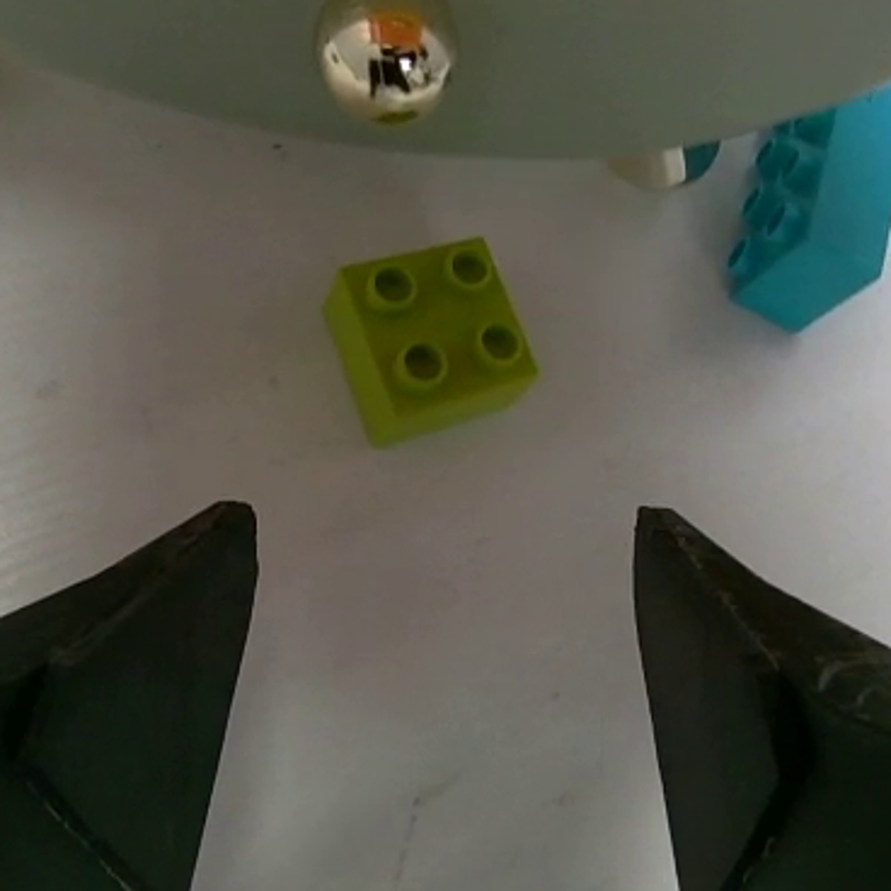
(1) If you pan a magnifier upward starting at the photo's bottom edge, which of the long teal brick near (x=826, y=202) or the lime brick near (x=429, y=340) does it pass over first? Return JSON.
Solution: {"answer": "the lime brick"}
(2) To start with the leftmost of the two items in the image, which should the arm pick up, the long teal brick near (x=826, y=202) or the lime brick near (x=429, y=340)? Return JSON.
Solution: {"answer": "the lime brick"}
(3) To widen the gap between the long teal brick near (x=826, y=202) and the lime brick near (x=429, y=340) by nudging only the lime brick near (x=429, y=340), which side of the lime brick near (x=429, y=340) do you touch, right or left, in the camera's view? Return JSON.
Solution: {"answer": "right"}
